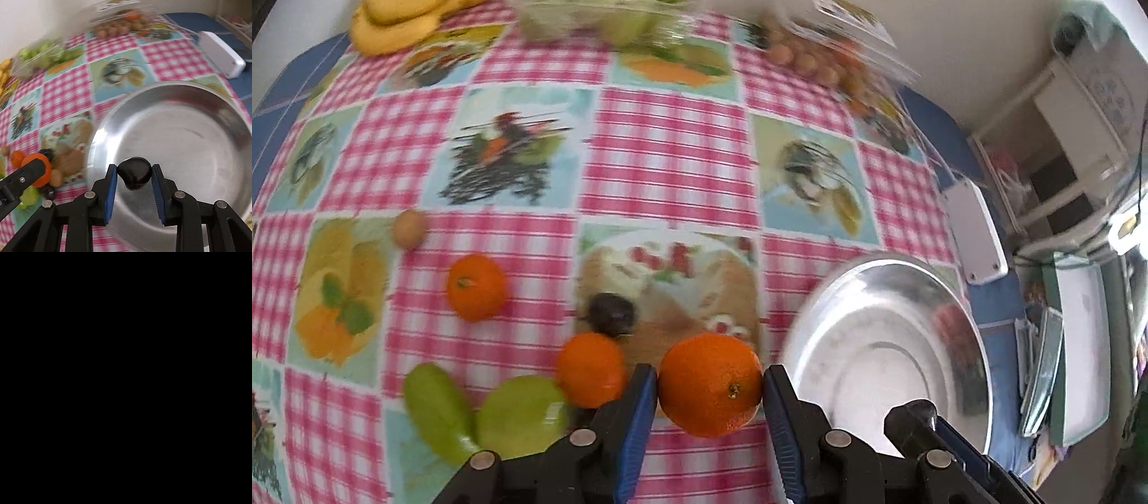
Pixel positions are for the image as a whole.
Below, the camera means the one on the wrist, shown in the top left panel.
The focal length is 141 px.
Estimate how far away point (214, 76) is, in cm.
22.9
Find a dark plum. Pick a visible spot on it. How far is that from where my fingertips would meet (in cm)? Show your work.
Where the fingertips would meet: pixel (133, 171), depth ≈ 12.9 cm
Dark plum: pixel (135, 173), depth ≈ 11.3 cm
Forward = object depth - fingertip depth = 11.3 - 12.9 = -1.6 cm
Right of the fingertips ≈ 0.1 cm
Down from the fingertips ≈ -0.3 cm
Distance = √(forward² + right² + down²) = √((-1.6)² + 0.1² + (-0.3)²) = 1.6 cm
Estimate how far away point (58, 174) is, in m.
0.18
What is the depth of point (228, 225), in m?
0.04
